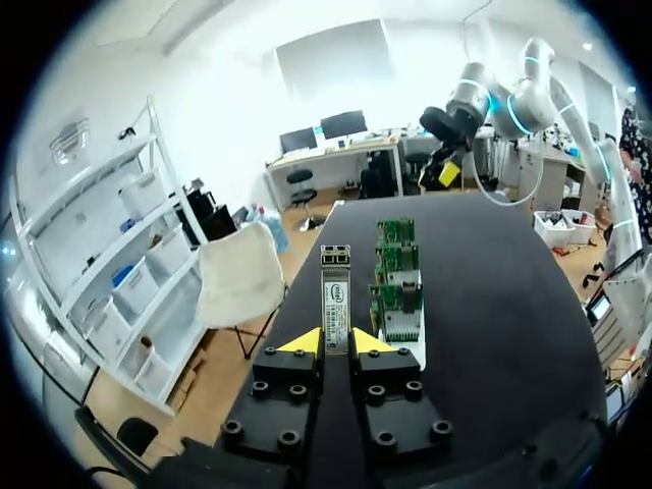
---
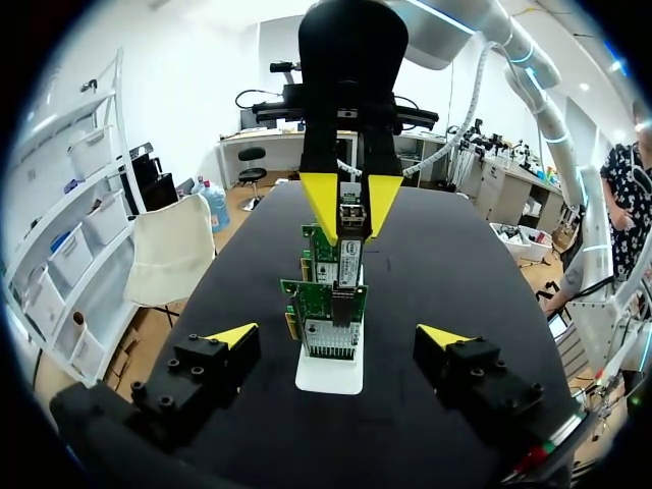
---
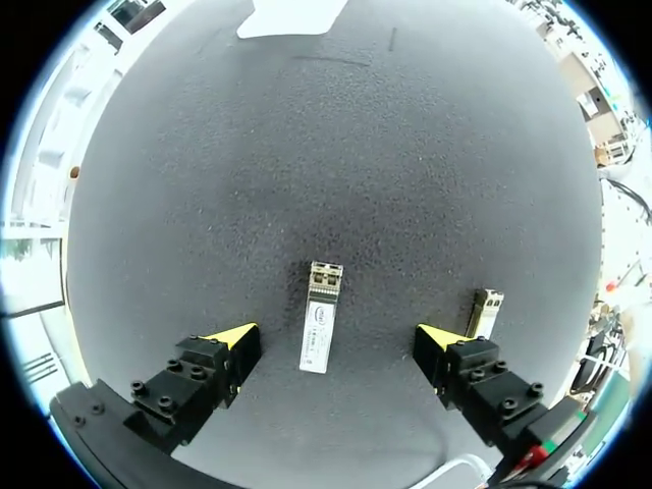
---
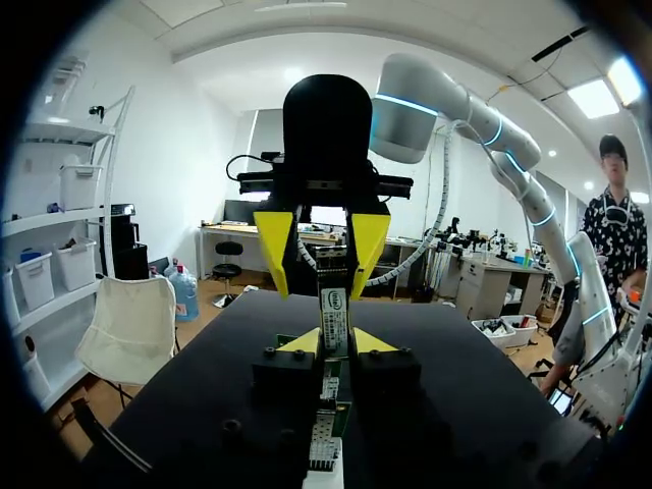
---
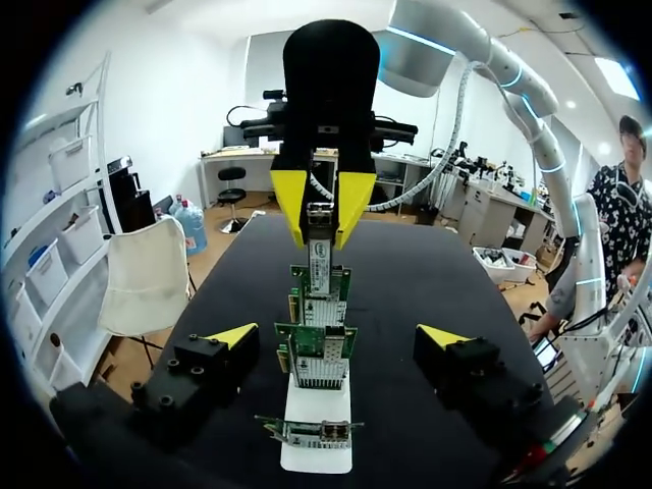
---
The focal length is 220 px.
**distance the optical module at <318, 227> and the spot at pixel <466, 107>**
3352mm

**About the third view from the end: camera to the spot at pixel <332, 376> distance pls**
106mm

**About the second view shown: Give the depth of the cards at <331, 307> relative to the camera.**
153mm

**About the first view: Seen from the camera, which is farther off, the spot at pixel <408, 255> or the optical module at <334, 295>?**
the spot at pixel <408, 255>

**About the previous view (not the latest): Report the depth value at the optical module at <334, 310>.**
101mm

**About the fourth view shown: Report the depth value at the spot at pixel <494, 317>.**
1602mm

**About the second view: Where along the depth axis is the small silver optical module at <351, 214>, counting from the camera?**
126mm

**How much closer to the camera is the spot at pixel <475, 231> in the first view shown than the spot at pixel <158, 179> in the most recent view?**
1039mm

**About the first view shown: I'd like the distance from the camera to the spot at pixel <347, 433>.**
216mm

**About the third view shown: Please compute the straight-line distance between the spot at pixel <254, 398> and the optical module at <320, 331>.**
73mm

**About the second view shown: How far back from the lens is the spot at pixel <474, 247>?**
438mm

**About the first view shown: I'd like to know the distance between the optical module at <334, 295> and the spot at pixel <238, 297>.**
1229mm

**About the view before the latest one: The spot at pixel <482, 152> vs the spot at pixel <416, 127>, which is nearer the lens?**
the spot at pixel <416, 127>

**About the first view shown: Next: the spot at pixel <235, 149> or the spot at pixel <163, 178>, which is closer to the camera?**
the spot at pixel <163, 178>

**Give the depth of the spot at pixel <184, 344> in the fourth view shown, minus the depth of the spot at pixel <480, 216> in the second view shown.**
659mm

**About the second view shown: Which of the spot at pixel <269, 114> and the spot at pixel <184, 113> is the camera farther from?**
the spot at pixel <184, 113>

